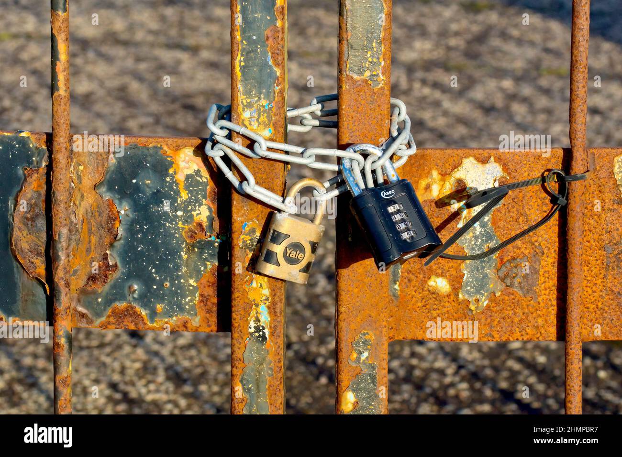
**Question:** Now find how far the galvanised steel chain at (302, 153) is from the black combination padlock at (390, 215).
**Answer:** 77 mm

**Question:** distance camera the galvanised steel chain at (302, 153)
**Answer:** 707 mm

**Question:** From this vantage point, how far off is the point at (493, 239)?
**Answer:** 762 mm

